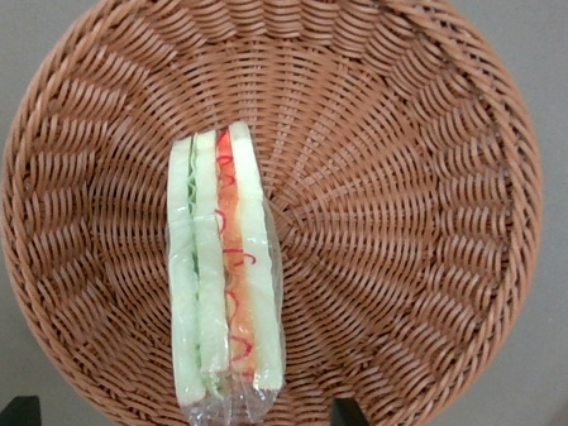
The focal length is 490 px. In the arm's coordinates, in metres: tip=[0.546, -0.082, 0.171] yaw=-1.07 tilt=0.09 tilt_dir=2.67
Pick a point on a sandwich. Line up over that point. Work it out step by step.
Sandwich: pixel (225, 277)
Spot straight below the gripper: (207, 339)
Offset right in the picture ≈ 0.007 m
Offset up in the picture ≈ 0.023 m
Picture right, in the arm's axes = (cos(yaw), sin(yaw)) = (cos(-1.07), sin(-1.07)) = (0.480, -0.877)
Picture up, in the arm's axes = (-sin(yaw), cos(yaw)) = (0.877, 0.480)
Move = offset right × picture right + offset up × picture up = 0.007 × (0.480, -0.877) + 0.023 × (0.877, 0.480) = (0.024, 0.005) m
Goal = tip + move = (0.546, -0.082) + (0.024, 0.005) = (0.570, -0.077) m
Distance to move = √(0.024² + 0.005²) = 0.025 m
Lined up before moving (within 0.02 m)? 0.025 ≥ 0.02, so no
